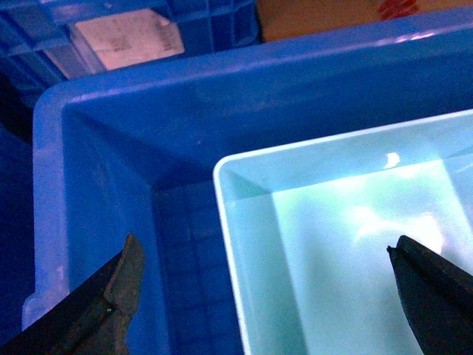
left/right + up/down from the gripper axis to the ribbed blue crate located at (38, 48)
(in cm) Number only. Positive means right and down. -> [-21.6, -3.5]
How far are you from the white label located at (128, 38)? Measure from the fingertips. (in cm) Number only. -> 30.4
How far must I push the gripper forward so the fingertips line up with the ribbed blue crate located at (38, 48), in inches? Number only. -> 10.2
